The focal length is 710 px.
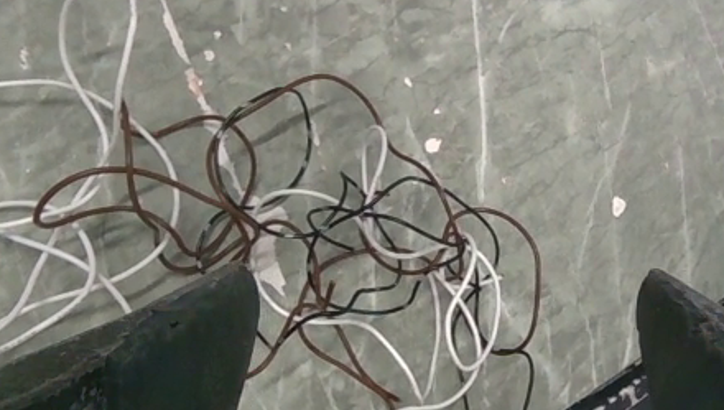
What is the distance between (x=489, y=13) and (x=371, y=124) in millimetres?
84

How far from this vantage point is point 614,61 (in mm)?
352

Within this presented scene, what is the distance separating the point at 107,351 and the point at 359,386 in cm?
18.8

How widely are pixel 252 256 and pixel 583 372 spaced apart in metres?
0.162

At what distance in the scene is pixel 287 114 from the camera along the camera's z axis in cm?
28.2

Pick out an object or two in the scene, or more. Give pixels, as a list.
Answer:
- tangled cables (320,239)

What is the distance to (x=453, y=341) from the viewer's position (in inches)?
11.69

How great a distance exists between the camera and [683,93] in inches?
14.58

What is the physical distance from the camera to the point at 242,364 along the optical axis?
147 millimetres

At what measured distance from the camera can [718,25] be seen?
1.276 ft

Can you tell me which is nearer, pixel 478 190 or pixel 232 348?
pixel 232 348

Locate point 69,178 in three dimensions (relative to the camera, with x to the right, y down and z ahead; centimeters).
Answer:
(-9.6, -0.9, 25.4)

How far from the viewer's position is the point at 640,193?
349 millimetres

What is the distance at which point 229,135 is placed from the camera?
0.273 m

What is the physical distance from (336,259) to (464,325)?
6.4 centimetres

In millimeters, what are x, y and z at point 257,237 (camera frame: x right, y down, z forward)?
(-37, 12, 272)

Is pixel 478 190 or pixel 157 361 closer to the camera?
pixel 157 361

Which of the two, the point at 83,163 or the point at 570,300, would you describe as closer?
the point at 83,163
